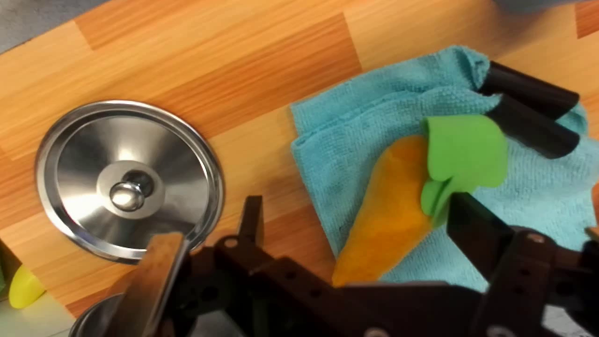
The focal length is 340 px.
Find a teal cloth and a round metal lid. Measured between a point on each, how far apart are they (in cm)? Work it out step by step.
Teal cloth: at (368, 113), depth ≈ 17.0 cm
Round metal lid: at (127, 171), depth ≈ 18.6 cm
Difference in the image plane ≈ 13.1 cm
Depth difference = 18.6 - 17.0 = 1.6 cm
Straight-line distance = √(difference in the image plane² + depth difference²) = √(13.1² + 1.6²) = 13.2 cm
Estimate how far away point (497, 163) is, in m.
0.152
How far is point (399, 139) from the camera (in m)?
0.166
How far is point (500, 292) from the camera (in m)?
0.079
